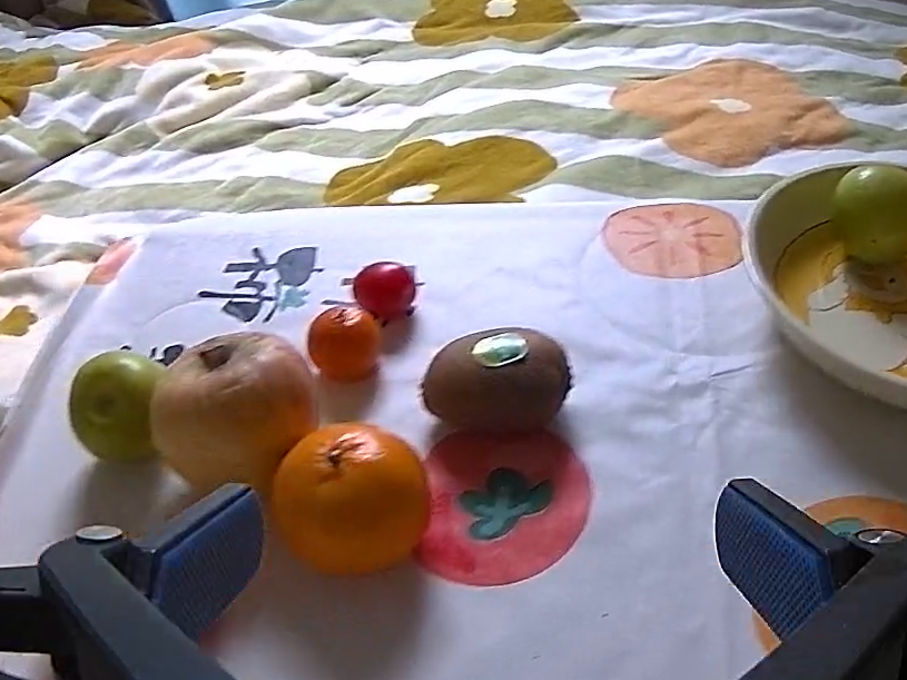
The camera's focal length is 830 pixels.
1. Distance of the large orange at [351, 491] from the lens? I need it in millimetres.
285 mm
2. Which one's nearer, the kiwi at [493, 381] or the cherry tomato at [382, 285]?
the kiwi
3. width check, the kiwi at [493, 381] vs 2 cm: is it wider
yes
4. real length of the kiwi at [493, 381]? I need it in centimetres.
6.2 cm
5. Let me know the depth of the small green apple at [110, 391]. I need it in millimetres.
335 mm
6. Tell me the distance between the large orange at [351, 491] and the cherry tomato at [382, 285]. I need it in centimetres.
15.4 cm
